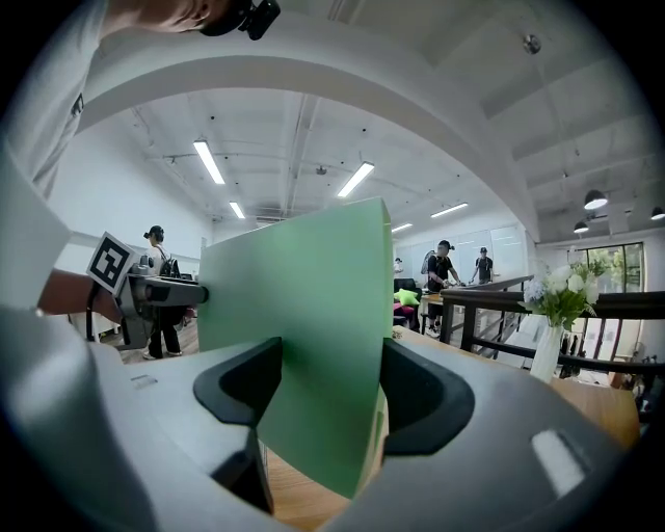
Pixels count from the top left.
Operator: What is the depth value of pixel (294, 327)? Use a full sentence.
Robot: From the viewpoint of this photo, pixel (294, 327) is 0.09 meters away.
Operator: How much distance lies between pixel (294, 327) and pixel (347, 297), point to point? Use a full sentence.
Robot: Pixel (347, 297) lies at a distance from pixel (294, 327) of about 0.04 meters.
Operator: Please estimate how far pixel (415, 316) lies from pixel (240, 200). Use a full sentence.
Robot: The Euclidean distance from pixel (415, 316) to pixel (240, 200) measures 5.25 meters.
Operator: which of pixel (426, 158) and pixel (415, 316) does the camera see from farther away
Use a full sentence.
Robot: Of pixel (426, 158) and pixel (415, 316), the one with the larger depth is pixel (426, 158).
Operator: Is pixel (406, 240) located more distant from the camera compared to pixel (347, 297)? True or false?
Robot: True.
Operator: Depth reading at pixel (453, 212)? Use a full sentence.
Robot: The range from the camera to pixel (453, 212) is 4.59 meters.
